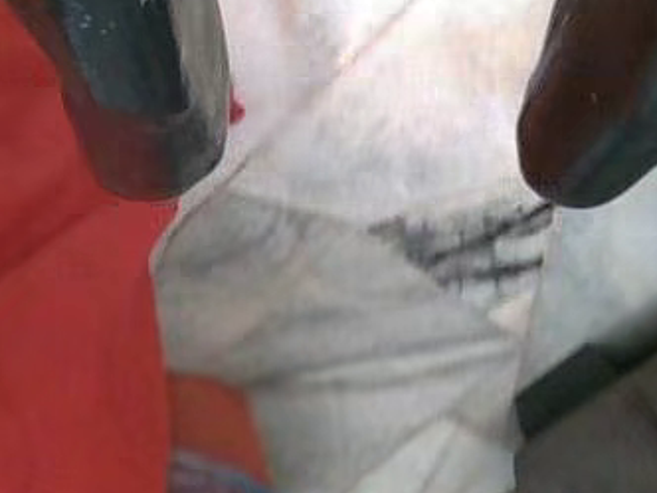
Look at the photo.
[INFO] distance from camera to the spot at pixel (147, 68): 0.065m.
[INFO] the spot at pixel (561, 197) distance to camera: 0.098m.
[INFO] farther one between the spot at pixel (22, 240) and the spot at pixel (329, 129): The spot at pixel (329, 129).
